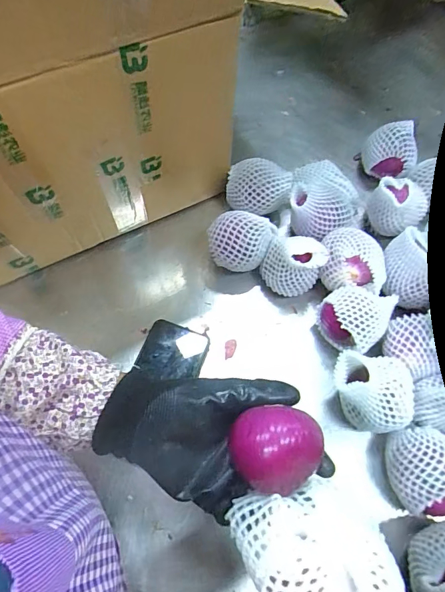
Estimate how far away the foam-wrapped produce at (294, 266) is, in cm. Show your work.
Opposite edges: (261, 262), (327, 262)
Real size ≈ 8.7 cm
Apparent size = 327 - 261 = 66 px
Focal length ≈ 390 px
Depth = focal length × real size / apparent size = 390 × 8.7 / 66 = 51.4 cm
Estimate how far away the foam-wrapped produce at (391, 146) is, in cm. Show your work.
Opposite edges: (393, 121), (393, 177)
Real size ≈ 8.5 cm
Apparent size = 177 - 121 = 56 px
Depth = focal length × real size / apparent size = 390 × 8.5 / 56 = 59.2 cm
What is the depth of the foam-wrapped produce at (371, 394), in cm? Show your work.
Opposite edges: (379, 356), (379, 434)
Real size ≈ 8.9 cm
Apparent size = 434 - 356 = 78 px
Depth = focal length × real size / apparent size = 390 × 8.9 / 78 = 44.5 cm
